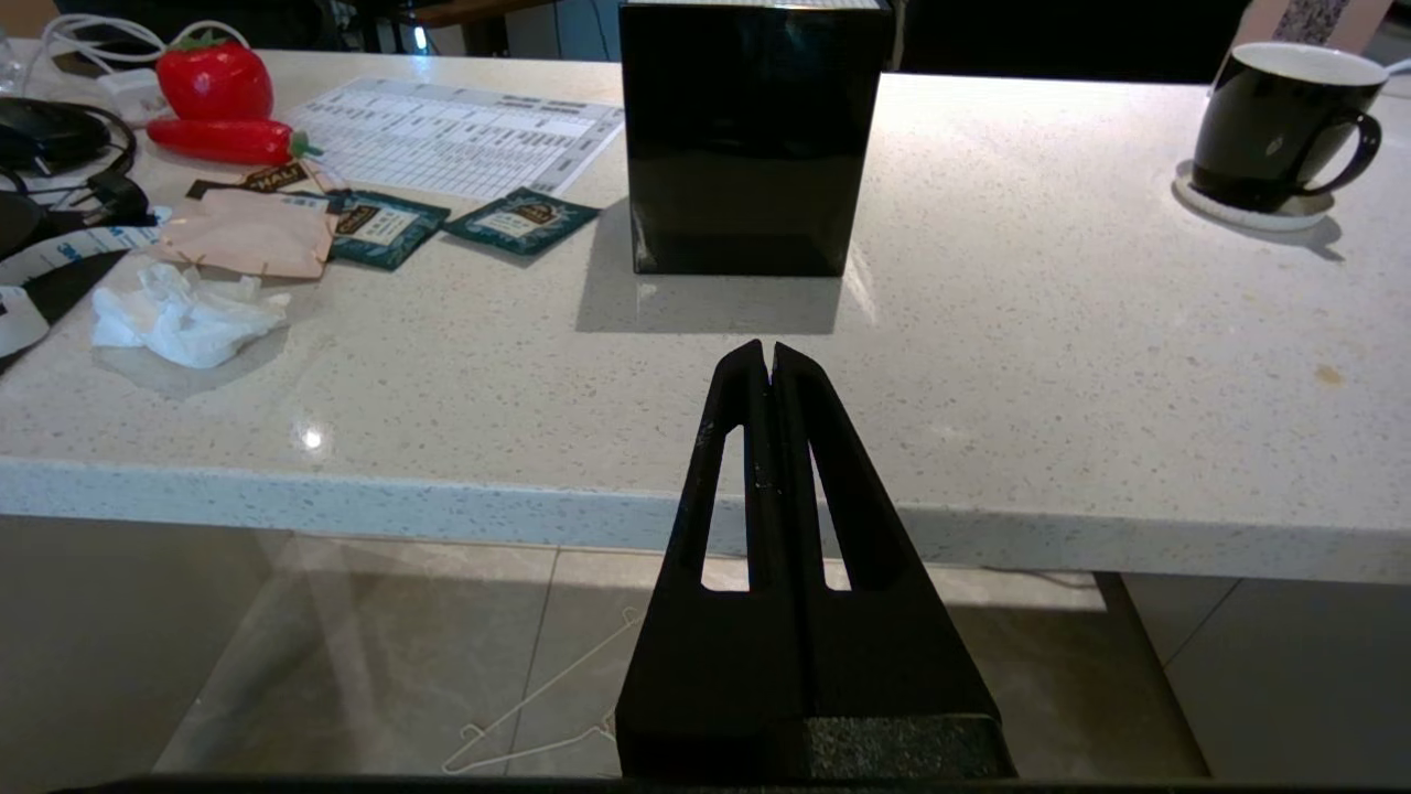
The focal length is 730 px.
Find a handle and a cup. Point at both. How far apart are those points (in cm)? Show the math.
Handle: at (1369, 130), depth ~ 47.2 cm
Cup: at (1295, 89), depth ~ 48.0 cm
Gap across the image ~ 5.1 cm
Depth gap = 48.0 - 47.2 = 0.8 cm
Distance = sqrt(gap across the image**2 + depth gap**2) = sqrt(5.1**2 + 0.8**2) = 5.2 cm
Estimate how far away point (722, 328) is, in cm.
41.7
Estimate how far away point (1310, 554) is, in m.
0.327
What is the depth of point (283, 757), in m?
1.056
